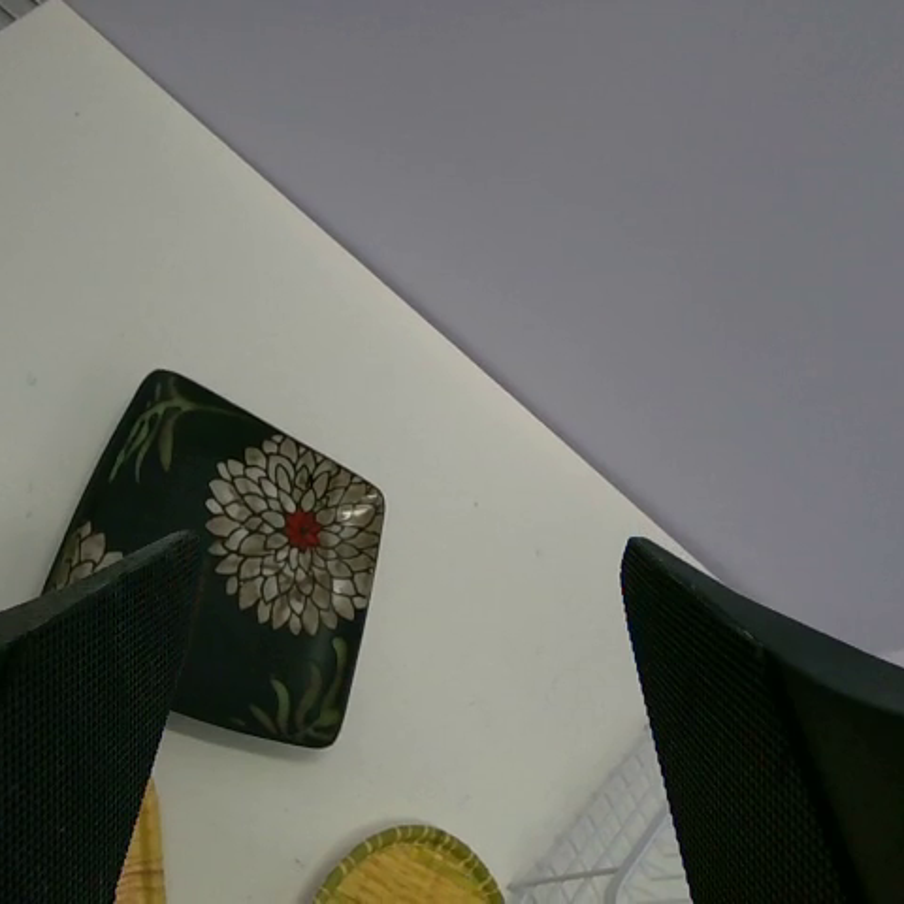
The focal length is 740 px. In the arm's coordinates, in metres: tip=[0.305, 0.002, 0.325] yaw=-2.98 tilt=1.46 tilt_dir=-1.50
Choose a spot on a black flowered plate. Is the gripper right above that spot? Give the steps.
Black flowered plate: pixel (287, 522)
Spot straight below the gripper: (4, 743)
Gap right in the image ≈ 0.129 m
Gap up in the image ≈ 0.158 m
Image right, in the arm's axes = (cos(yaw), sin(yaw)) = (cos(-2.98), sin(-2.98)) = (-0.987, -0.161)
Image up, in the arm's axes = (-sin(yaw), cos(yaw)) = (0.161, -0.987)
Move = gap right * image right + gap up * image up = 0.129 * (-0.987, -0.161) + 0.158 * (0.161, -0.987) = (-0.102, -0.177) m
Goal = tip + move = (0.305, 0.002) + (-0.102, -0.177) = (0.203, -0.175) m
Distance to move = sqrt((-0.102)^2 + (-0.177)^2) = 0.204 m
Lined up (within 0.02 m)? 0.204 >= 0.02, so no
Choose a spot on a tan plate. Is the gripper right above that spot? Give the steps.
Tan plate: pixel (405, 865)
Spot straight below the gripper: (4, 743)
Gap right in the image ≈ 0.242 m
Gap up in the image ≈ -0.043 m
Image right, in the arm's axes = (cos(yaw), sin(yaw)) = (cos(-2.98), sin(-2.98)) = (-0.987, -0.161)
Image up, in the arm's axes = (-sin(yaw), cos(yaw)) = (0.161, -0.987)
Move = gap right * image right + gap up * image up = 0.242 * (-0.987, -0.161) + (-0.043) * (0.161, -0.987) = (-0.246, 0.003) m
Goal = tip + move = (0.305, 0.002) + (-0.246, 0.003) = (0.059, 0.005) m
Distance to move = sqrt((-0.246)^2 + 0.003^2) = 0.246 m
Lined up (within 0.02 m)? 0.246 >= 0.02, so no
